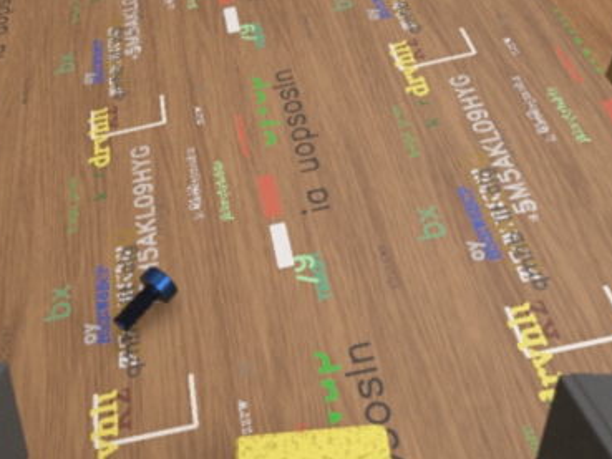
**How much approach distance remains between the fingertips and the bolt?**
Still 21.1 cm.

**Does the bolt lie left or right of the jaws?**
The answer is left.

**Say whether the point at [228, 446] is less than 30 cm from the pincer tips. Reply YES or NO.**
YES

